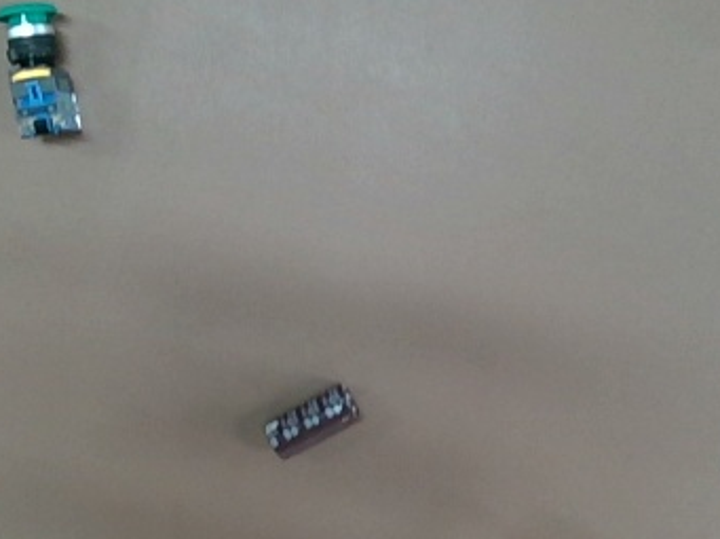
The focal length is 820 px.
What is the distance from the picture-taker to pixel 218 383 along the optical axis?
0.570 metres

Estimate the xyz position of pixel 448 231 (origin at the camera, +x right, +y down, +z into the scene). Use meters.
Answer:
(0.059, -0.024, 0.558)

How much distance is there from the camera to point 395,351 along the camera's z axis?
570 mm

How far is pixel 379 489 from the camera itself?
58.5cm

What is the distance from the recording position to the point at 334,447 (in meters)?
0.579

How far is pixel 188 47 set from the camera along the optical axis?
53.5cm

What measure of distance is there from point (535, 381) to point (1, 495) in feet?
1.309

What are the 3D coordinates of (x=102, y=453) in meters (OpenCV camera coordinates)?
(-0.188, 0.134, 0.575)

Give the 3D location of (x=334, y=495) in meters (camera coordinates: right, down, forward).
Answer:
(-0.019, 0.165, 0.584)

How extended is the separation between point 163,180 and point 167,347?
4.52 inches

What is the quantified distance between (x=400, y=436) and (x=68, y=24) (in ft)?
1.159

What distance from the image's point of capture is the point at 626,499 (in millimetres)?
591

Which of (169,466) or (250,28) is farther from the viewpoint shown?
(169,466)

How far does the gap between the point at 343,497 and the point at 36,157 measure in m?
0.318

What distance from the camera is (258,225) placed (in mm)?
554

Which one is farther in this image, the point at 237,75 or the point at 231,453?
the point at 231,453

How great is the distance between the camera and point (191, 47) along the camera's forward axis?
53.5cm

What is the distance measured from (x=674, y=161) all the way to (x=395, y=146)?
183 millimetres

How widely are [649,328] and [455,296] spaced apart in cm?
13.6

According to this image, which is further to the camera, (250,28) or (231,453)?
(231,453)

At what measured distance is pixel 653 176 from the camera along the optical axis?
1.826ft
